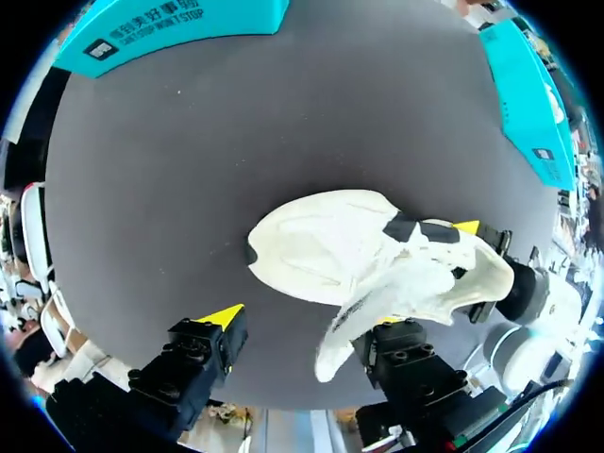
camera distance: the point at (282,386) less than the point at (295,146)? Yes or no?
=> No.
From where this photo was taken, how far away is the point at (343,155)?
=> The camera is 19.4 cm from the point at (343,155).
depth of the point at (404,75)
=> Maybe 16.8 cm.
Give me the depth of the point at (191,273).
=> 21.8 cm from the camera.
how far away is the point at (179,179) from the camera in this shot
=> Roughly 19.0 cm from the viewpoint.
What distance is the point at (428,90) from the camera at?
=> It's 17.2 cm away.
